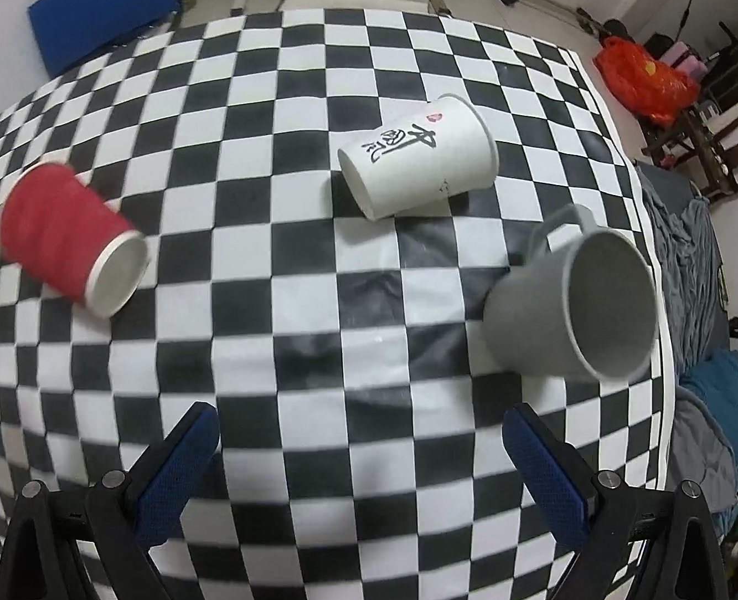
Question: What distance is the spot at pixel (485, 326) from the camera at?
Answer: 23.7 centimeters from the camera.

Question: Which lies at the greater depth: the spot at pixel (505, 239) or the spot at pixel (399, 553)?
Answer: The spot at pixel (505, 239).

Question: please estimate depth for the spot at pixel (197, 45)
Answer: It's roughly 25.3 centimeters from the lens.

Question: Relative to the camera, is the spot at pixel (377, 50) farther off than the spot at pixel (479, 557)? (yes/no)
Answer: Yes.

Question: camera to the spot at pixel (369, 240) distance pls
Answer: It's 23.9 centimeters away.

